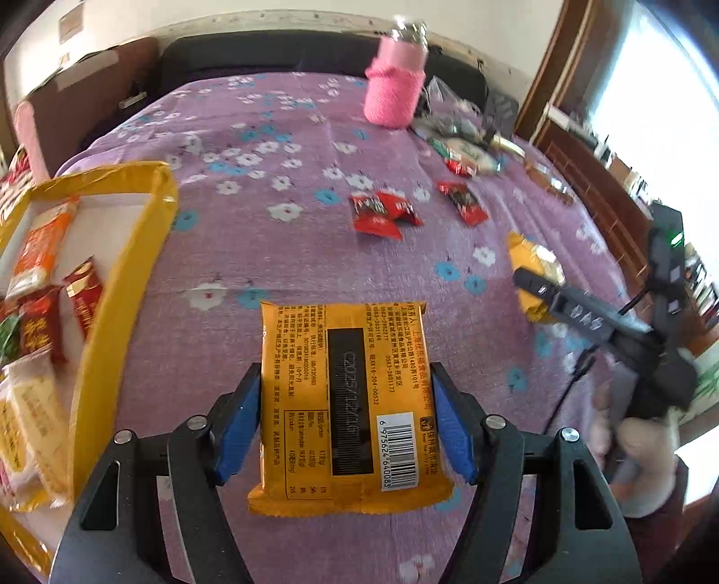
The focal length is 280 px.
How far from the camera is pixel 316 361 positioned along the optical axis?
0.105m

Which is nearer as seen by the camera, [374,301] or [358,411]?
[358,411]

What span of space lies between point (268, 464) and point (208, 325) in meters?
0.102

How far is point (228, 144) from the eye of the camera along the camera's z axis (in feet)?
0.865

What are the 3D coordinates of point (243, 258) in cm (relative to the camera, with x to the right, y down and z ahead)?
(-7.3, -2.6, 18.7)

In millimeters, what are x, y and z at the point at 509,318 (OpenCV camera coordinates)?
(136, 20, 201)

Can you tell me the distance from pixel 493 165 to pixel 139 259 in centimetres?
43.5

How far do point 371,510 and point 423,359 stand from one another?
0.062m

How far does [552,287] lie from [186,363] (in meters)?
0.244

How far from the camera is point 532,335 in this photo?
0.638ft

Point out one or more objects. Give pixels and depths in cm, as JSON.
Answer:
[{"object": "cloth", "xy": [292, 148], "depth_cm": 27.3}, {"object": "back-side pack", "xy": [348, 395], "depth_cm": 9.7}, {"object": "box", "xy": [122, 279], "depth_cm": 12.1}]

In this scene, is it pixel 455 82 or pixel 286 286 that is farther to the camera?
pixel 455 82

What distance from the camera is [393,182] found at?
26.9 cm

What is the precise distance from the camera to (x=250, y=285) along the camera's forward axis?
6.92 inches

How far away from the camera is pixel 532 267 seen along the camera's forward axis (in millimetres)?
189

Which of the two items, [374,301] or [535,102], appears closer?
[374,301]

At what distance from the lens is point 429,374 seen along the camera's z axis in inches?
4.07

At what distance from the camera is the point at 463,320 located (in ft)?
0.626
